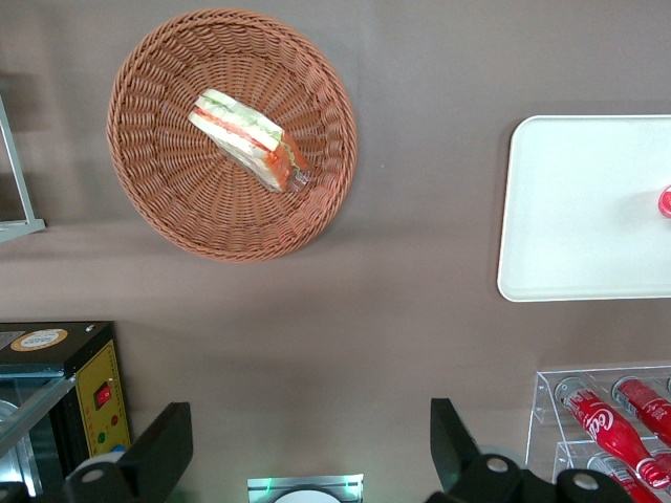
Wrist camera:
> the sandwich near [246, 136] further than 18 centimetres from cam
yes
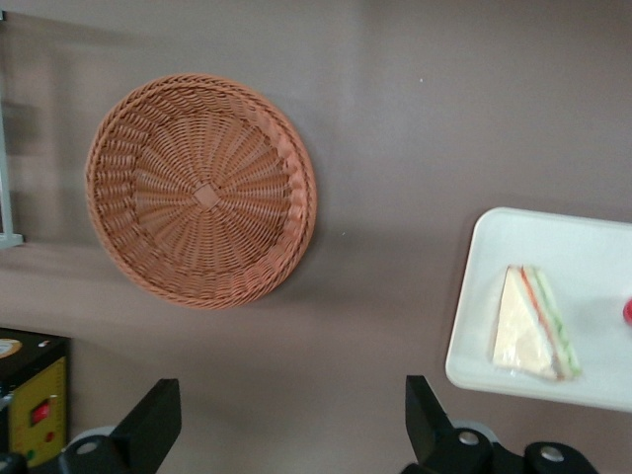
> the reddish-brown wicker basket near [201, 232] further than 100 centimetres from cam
no
